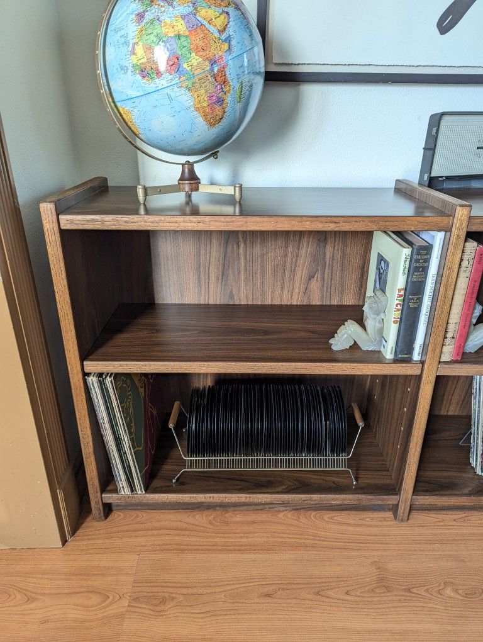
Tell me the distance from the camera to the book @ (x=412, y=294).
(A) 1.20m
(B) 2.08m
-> A
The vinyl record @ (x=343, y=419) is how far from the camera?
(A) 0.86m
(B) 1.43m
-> B
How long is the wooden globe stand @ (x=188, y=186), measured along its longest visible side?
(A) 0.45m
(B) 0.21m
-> B
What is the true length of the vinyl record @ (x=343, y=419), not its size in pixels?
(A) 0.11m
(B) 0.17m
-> B
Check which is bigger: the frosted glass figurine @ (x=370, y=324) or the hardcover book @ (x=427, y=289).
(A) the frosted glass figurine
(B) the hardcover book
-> B
